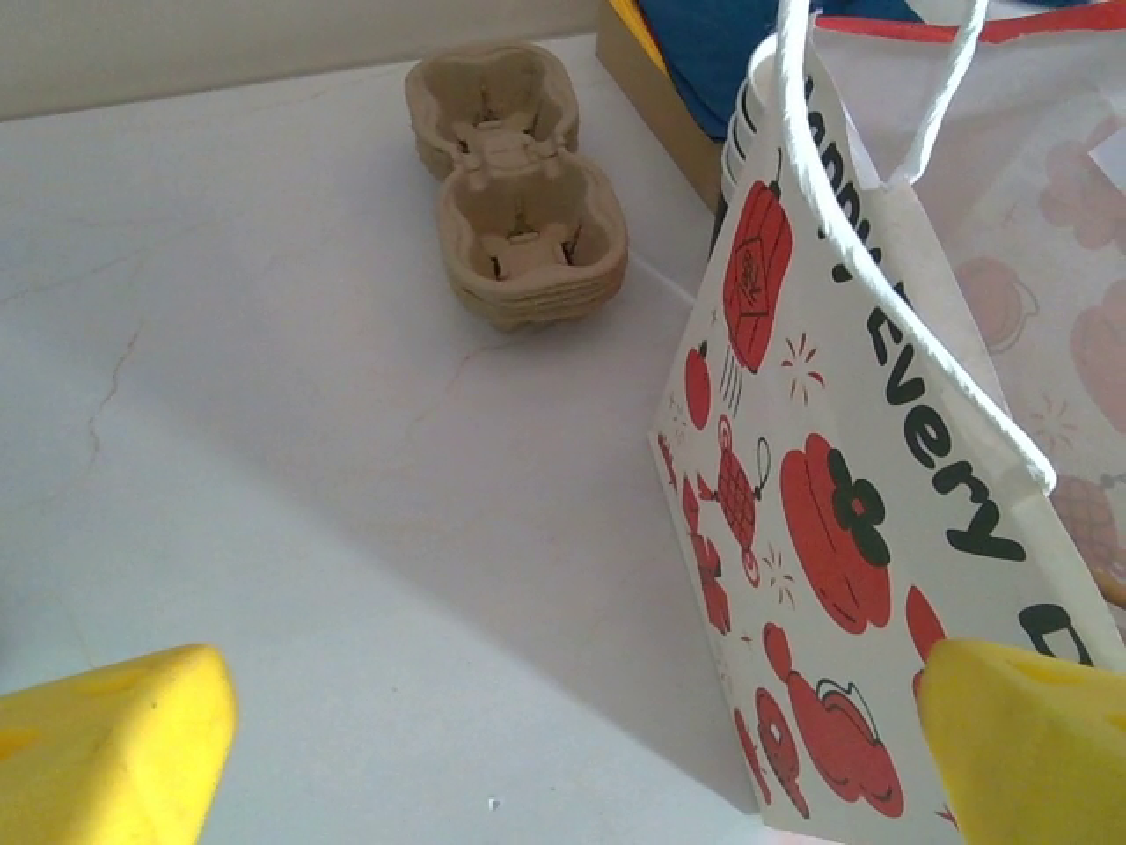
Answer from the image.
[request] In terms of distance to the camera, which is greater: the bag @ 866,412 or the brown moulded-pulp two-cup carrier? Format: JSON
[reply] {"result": "brown moulded-pulp two-cup carrier"}
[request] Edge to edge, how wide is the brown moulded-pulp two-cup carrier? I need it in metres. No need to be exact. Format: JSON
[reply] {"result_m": 0.10}
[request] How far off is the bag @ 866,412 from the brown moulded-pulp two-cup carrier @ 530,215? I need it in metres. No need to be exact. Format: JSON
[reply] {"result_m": 0.31}
